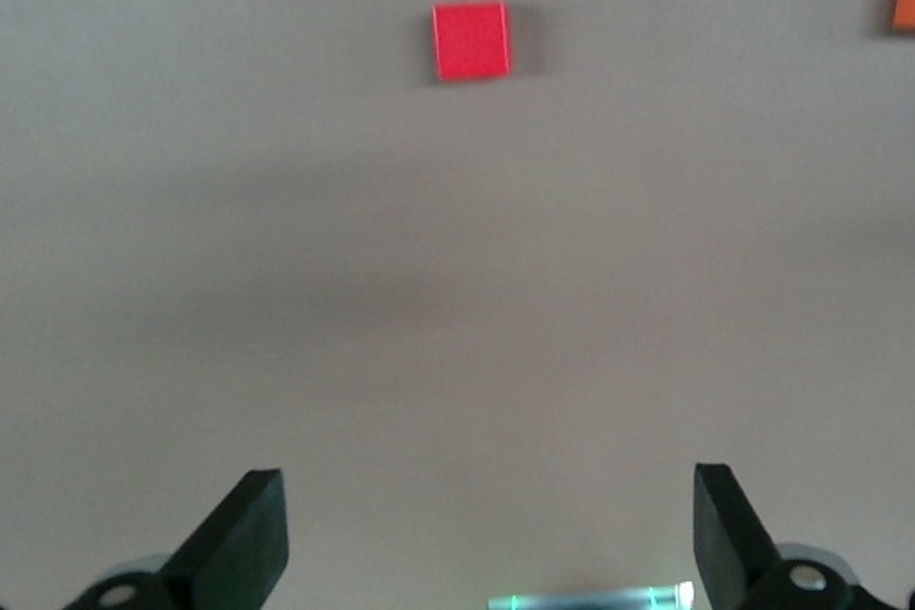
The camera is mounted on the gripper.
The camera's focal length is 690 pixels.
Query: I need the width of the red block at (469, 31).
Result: 0.050 m
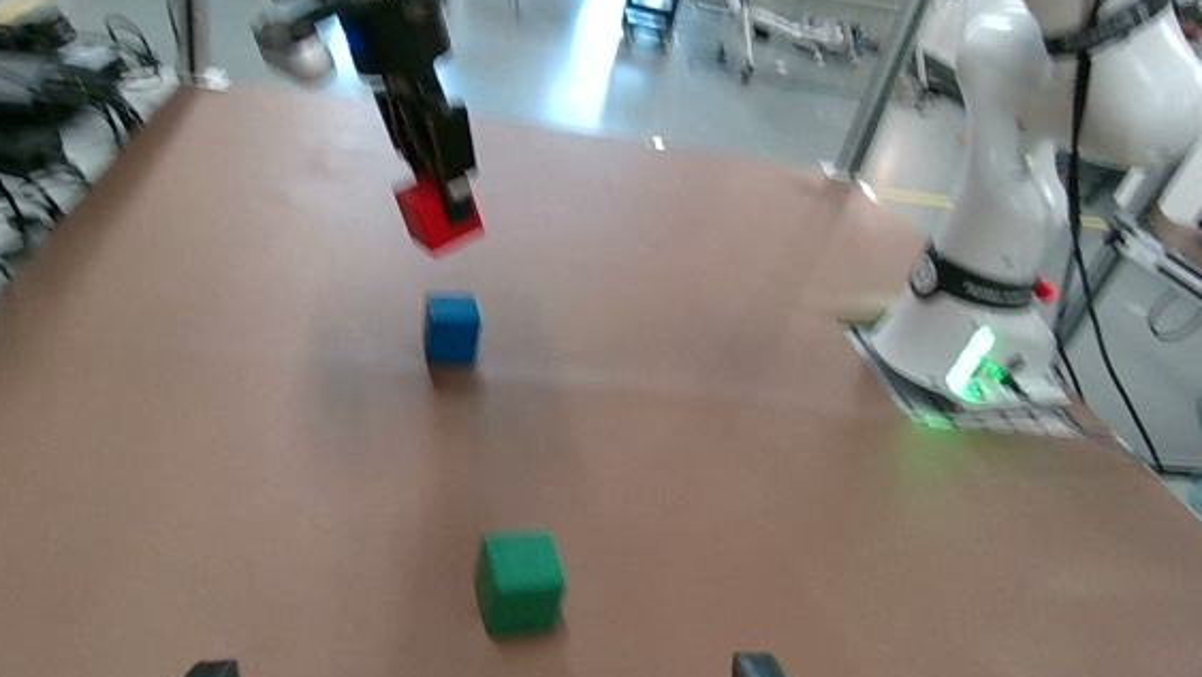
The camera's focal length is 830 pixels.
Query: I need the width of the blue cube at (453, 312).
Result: 0.052 m
